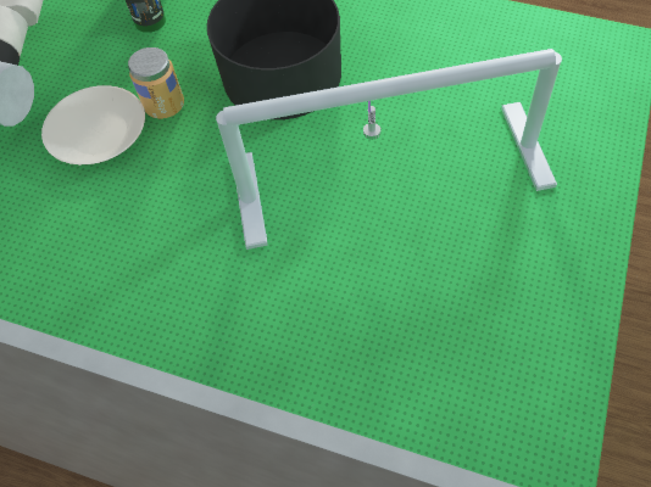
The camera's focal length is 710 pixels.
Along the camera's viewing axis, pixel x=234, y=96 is 43.5 in out.
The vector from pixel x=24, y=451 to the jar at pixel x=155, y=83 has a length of 38.2 in.
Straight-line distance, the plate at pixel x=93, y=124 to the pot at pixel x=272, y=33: 13.0 in.
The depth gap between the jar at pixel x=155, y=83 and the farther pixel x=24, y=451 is 22.0 in.
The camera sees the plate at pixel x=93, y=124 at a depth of 44.3 in.
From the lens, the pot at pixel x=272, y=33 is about 47.3 in away.
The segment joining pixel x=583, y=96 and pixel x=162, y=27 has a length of 28.2 in.
